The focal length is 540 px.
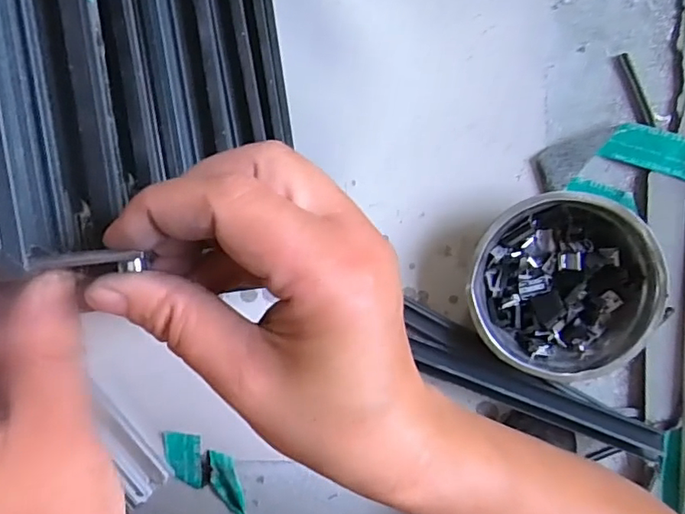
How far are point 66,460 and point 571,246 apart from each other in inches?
18.80

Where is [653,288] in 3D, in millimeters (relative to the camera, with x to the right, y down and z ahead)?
(299, 31, 493)

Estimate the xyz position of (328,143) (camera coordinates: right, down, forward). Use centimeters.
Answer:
(-1.4, -12.2, 57.9)

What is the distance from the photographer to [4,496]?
6.91 inches

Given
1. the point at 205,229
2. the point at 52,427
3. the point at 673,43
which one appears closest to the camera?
the point at 205,229

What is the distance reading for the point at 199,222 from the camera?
15.6 centimetres

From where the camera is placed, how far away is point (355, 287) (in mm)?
156

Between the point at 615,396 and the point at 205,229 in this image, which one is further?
the point at 615,396

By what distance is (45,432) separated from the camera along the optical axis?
7.24 inches

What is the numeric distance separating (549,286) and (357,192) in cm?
22.5

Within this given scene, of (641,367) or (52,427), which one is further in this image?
(641,367)

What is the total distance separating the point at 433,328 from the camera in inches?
21.75

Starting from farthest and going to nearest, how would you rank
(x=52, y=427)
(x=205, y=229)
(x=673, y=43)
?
(x=673, y=43) → (x=52, y=427) → (x=205, y=229)

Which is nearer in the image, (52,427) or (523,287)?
(52,427)

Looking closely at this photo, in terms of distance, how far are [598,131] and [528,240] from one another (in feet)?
0.443

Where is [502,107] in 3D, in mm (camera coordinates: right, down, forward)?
(169, -158, 554)

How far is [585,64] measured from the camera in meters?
0.535

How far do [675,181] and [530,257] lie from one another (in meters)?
0.167

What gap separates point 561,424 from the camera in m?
0.513

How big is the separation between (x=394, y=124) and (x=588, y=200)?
0.694 feet

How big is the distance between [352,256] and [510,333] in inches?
17.34

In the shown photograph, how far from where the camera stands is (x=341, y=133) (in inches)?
22.65

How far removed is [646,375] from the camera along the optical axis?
1.761 ft
